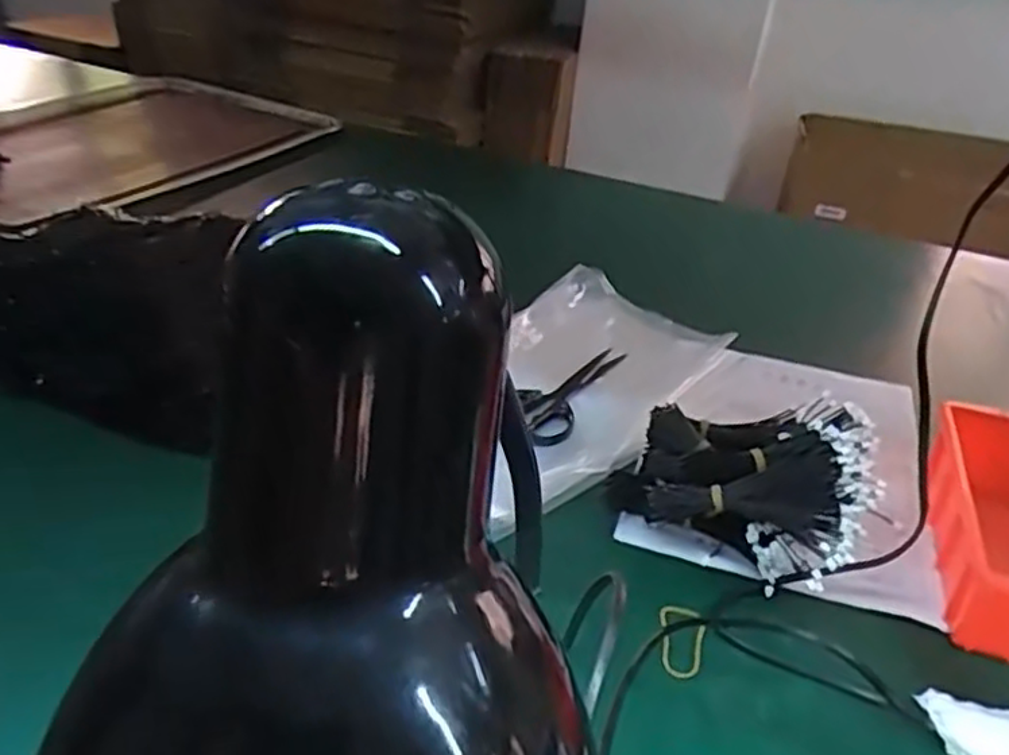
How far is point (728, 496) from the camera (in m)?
0.493
